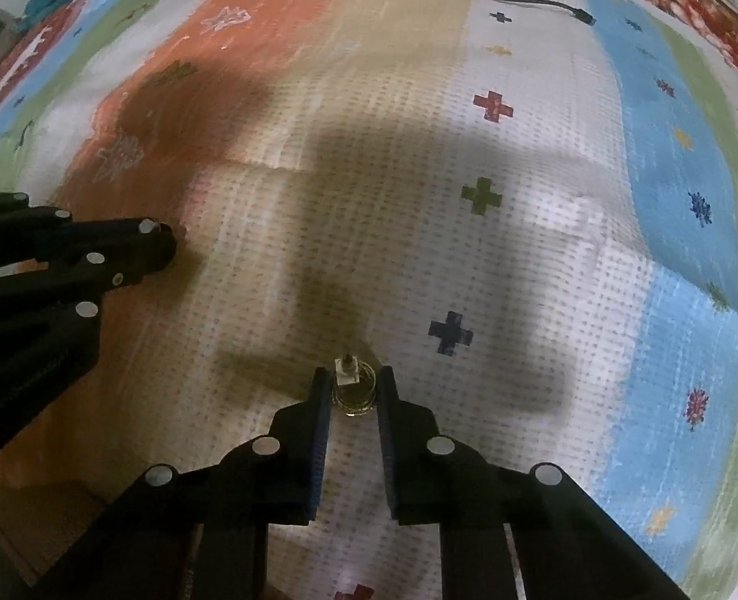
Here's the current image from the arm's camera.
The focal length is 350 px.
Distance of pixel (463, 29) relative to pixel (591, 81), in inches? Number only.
3.4
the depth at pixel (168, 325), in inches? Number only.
4.9
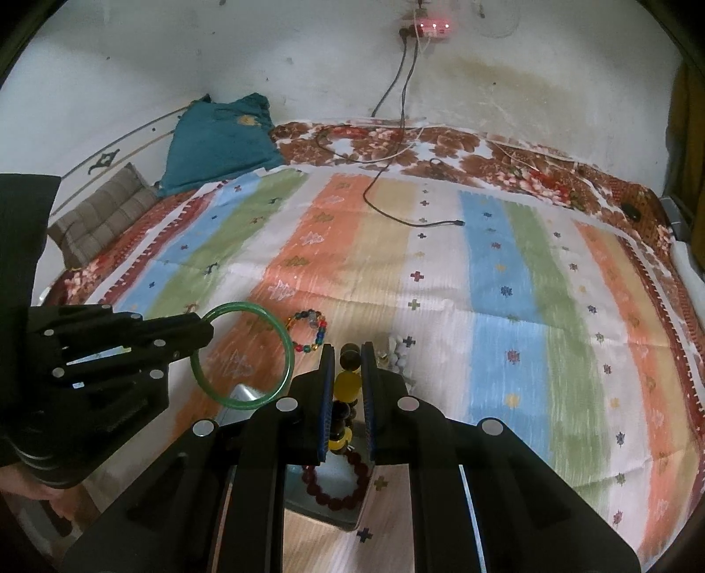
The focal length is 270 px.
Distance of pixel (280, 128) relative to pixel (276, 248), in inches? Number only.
29.2
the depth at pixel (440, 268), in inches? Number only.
16.0
